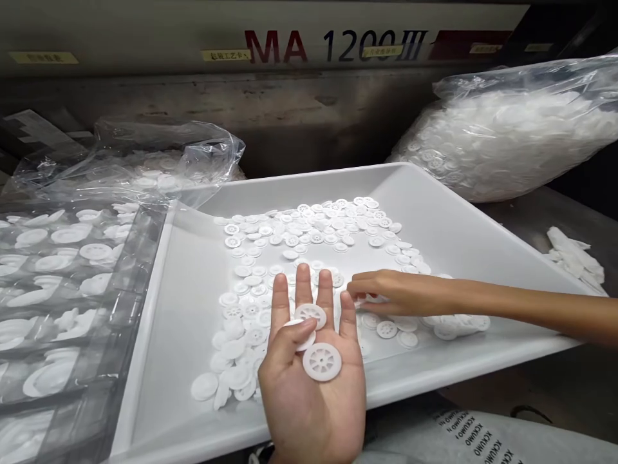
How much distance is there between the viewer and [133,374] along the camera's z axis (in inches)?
7.17

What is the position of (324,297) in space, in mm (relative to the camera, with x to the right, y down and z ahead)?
(14, 78, 186)

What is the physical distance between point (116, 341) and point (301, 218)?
33.8 centimetres

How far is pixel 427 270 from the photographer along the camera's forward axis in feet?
1.147

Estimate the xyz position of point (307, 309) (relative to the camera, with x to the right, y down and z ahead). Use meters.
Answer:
(-0.002, 0.087, 0.175)

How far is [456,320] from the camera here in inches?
11.45

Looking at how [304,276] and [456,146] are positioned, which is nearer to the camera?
[304,276]

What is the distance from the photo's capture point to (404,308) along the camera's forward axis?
0.231 m

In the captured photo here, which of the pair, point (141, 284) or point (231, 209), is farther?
point (231, 209)

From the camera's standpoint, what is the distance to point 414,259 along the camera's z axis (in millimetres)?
364

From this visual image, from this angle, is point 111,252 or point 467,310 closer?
point 467,310

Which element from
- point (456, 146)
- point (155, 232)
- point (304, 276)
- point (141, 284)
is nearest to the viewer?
point (304, 276)

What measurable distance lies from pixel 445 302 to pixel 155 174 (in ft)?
1.560

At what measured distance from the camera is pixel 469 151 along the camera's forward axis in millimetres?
351

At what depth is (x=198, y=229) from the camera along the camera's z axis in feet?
1.145

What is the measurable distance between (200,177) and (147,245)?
0.177 meters

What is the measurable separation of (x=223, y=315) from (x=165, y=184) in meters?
0.299

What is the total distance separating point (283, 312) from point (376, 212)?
345 mm

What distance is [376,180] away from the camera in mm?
442

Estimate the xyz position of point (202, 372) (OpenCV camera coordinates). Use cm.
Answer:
(-11.5, 20.1, 22.0)

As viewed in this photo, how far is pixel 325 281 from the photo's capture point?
0.614 feet

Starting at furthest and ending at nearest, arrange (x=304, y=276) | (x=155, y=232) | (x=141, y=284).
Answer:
1. (x=155, y=232)
2. (x=141, y=284)
3. (x=304, y=276)

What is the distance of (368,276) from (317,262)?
0.114 metres
